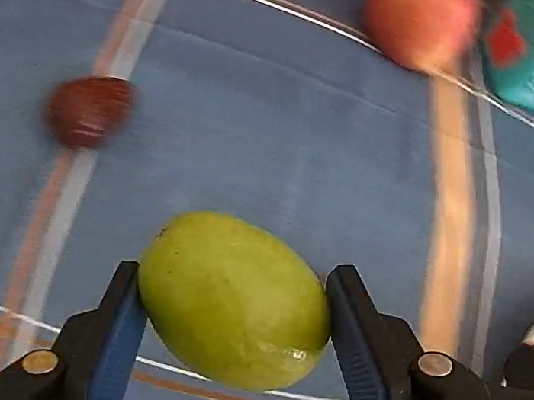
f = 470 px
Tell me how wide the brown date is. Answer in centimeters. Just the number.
4.0
